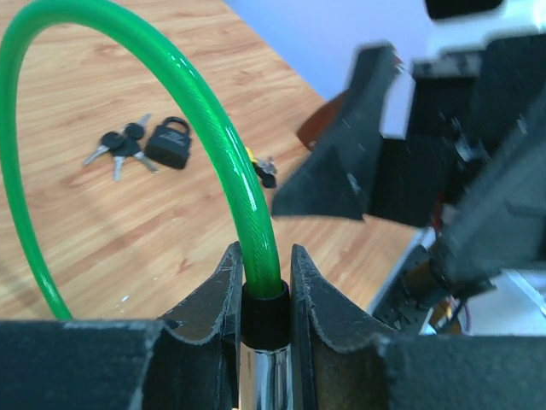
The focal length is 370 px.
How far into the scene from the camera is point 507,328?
0.639 m

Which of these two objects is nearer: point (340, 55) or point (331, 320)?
point (331, 320)

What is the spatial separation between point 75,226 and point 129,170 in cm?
10.3

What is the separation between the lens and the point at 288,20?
0.835 meters

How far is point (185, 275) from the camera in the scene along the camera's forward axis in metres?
0.421

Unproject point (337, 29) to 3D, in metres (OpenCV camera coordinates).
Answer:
(0.136, -0.370, 0.778)

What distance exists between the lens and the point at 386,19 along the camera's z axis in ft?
2.343

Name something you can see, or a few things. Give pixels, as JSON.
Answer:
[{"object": "cable", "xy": [257, 231]}]

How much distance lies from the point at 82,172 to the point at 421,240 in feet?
1.793

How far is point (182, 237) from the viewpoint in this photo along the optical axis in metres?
0.446

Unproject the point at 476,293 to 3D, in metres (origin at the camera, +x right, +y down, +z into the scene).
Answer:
(0.267, 0.116, 0.480)

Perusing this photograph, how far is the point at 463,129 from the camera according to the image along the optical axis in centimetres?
19.6

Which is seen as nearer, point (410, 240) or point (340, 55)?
point (410, 240)

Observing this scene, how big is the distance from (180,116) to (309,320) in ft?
1.743

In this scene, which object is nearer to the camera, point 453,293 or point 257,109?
point 453,293

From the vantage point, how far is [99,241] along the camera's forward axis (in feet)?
1.305

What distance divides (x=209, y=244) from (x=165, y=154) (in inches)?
5.24

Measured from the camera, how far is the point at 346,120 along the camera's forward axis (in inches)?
7.53
